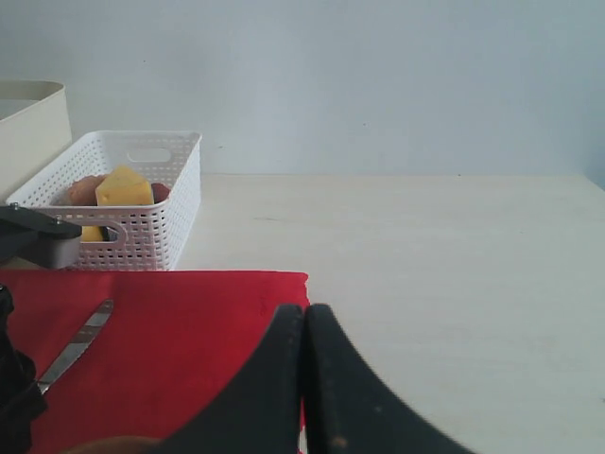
In camera coordinates, the spot at (537, 296) has a depth of 454 millimeters.
The spot at (390, 315) has a depth from the camera of 429 millimeters.
Looking through the camera, the spot at (213, 413) is about 70 millimeters away.
